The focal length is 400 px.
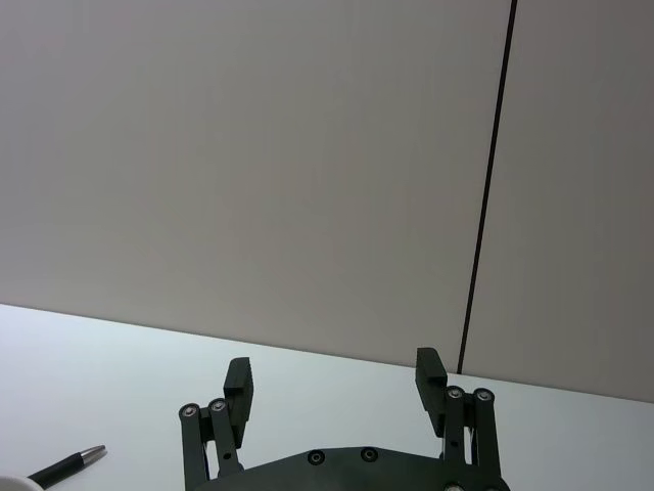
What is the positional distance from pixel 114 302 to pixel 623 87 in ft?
1.80

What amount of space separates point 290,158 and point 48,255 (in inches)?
13.57

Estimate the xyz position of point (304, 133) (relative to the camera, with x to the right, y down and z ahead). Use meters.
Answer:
(-0.019, -0.102, 0.366)

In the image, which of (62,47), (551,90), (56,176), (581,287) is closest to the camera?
(551,90)

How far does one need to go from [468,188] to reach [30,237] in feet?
1.68

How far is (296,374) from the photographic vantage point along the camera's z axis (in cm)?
40.6

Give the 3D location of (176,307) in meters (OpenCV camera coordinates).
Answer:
(-0.175, 0.073, 0.472)

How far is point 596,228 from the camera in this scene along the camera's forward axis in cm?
32.8

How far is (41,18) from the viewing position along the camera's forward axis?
0.39 metres

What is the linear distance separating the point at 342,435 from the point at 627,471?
0.21 metres

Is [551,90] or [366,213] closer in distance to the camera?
[551,90]

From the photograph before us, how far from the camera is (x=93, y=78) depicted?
40.1 centimetres

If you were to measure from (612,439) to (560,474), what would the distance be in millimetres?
64

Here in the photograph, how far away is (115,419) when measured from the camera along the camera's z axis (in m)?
0.35

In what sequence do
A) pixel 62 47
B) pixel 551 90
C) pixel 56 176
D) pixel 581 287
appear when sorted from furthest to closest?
pixel 56 176 → pixel 62 47 → pixel 581 287 → pixel 551 90

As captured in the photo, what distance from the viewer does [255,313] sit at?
1.468 feet

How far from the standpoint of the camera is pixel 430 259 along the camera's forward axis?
14.79 inches

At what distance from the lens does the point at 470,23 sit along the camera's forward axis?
0.30 metres

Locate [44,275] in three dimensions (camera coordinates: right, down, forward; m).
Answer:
(-0.357, 0.038, 0.506)

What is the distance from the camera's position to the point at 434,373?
5.77 inches

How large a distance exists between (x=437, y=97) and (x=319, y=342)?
0.27 m

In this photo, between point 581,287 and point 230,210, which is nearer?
point 581,287

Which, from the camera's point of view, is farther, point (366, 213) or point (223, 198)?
point (223, 198)
